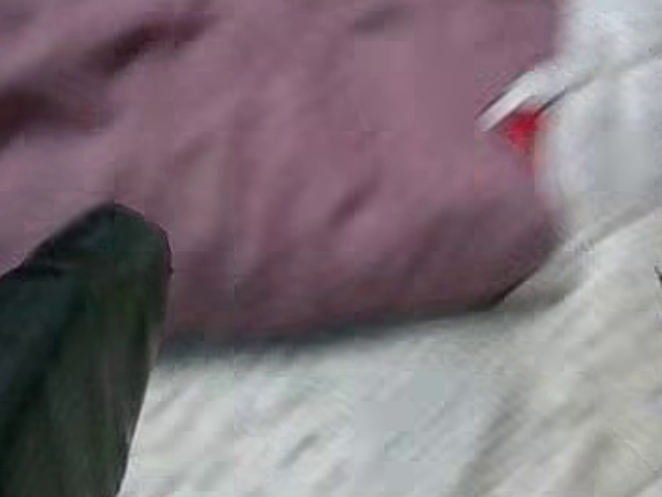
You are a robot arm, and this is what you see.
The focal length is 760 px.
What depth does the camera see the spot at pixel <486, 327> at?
About 12.4 inches from the camera.
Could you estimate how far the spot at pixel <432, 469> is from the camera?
I'd say 10.7 inches.
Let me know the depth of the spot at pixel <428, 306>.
Approximately 12.1 inches.
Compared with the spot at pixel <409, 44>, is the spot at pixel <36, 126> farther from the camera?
No
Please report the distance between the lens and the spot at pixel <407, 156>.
Roughly 11.4 inches.
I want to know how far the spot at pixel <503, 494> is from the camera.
Roughly 10.5 inches.
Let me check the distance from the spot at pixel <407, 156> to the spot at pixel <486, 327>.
That's roughly 3.2 inches.
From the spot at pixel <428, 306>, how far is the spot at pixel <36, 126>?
I get 6.4 inches.
